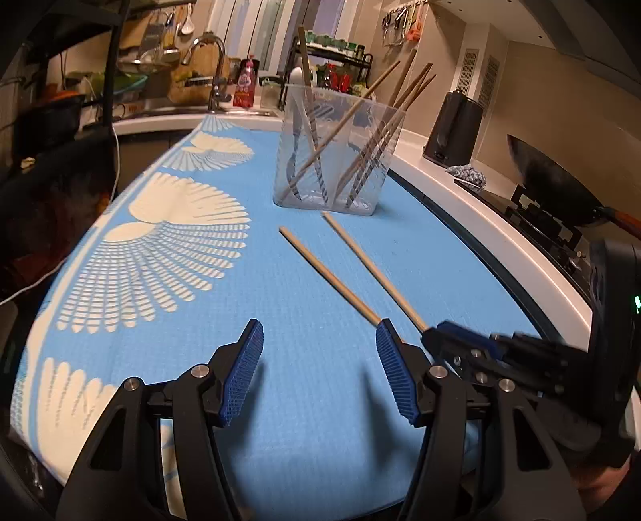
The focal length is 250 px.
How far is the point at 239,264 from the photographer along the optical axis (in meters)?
0.204

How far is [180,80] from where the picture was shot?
0.692m

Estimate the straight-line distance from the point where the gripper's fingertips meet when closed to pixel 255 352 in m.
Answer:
0.039

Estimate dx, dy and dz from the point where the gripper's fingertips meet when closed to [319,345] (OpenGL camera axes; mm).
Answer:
(-1, -22, -27)

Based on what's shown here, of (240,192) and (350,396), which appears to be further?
(240,192)

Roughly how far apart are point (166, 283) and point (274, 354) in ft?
0.333

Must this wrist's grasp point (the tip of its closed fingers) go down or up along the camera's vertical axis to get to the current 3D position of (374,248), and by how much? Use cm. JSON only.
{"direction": "up", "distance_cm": 4.8}

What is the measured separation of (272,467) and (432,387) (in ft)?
0.287

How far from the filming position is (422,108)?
820 mm

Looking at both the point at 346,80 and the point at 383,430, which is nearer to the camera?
the point at 383,430

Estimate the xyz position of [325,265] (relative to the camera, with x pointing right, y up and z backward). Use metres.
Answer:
(0.004, -0.005, -0.226)

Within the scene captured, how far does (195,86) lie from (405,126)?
36.88 inches

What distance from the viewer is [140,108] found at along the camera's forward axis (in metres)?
0.781

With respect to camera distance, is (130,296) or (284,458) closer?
(284,458)

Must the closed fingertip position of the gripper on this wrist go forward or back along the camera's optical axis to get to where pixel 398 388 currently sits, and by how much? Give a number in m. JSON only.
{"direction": "back", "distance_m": 0.047}

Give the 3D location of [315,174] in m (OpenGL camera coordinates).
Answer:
(-0.007, 0.106, -0.292)

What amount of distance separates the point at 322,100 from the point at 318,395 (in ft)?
0.908

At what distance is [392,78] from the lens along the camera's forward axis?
0.828 m

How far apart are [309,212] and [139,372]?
255mm

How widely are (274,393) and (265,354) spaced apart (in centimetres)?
2.8

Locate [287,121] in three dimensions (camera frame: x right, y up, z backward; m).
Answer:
(-0.038, 0.158, -0.246)

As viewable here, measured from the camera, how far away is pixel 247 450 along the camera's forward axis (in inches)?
3.65

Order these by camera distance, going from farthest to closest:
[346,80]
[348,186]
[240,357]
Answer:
[346,80] > [348,186] > [240,357]

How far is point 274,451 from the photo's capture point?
0.314 feet

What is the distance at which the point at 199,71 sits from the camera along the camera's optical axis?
2.449ft

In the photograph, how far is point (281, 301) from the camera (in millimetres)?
182

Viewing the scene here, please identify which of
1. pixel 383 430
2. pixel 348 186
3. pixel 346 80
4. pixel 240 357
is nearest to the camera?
pixel 240 357
